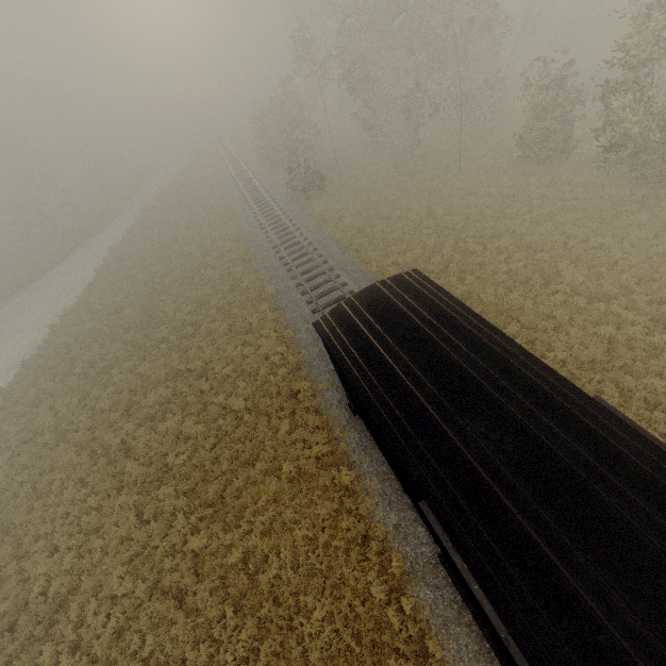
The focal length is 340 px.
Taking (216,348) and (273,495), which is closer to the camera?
(273,495)

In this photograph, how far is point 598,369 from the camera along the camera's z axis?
11881 millimetres

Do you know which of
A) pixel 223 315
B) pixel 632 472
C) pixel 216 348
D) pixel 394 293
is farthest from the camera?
pixel 223 315

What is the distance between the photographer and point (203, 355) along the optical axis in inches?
728

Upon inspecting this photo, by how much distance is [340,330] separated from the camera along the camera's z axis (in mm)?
8971

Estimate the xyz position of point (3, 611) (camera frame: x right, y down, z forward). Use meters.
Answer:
(-11.71, 9.89, 11.93)

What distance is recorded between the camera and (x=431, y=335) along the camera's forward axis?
777cm

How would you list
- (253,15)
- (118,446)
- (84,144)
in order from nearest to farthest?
1. (118,446)
2. (84,144)
3. (253,15)

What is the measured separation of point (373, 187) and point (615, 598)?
27.3 m

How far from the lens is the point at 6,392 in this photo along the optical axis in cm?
2205

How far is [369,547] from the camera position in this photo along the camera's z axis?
9924 mm

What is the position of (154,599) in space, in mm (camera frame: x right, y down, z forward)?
(-5466, 8167, 10313)

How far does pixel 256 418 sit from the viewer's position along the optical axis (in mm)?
14933

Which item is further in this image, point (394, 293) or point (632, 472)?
point (394, 293)

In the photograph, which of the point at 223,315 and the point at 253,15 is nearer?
the point at 223,315

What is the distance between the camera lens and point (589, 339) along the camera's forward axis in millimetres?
12941

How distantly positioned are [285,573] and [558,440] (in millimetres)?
8859

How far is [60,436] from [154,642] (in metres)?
12.1

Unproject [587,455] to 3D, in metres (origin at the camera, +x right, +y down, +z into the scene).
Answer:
(3.89, 1.88, 5.21)

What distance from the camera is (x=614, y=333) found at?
1283cm
